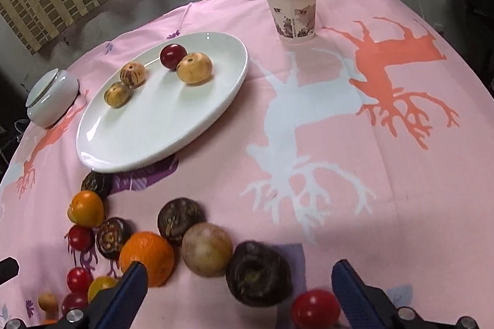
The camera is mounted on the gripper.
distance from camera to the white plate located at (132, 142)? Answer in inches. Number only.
11.2
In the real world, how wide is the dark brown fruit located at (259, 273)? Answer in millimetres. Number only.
50
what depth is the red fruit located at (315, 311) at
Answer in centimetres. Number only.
13.9
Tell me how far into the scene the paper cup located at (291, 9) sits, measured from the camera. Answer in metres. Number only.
0.240
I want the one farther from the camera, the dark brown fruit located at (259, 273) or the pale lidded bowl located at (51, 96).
pale lidded bowl
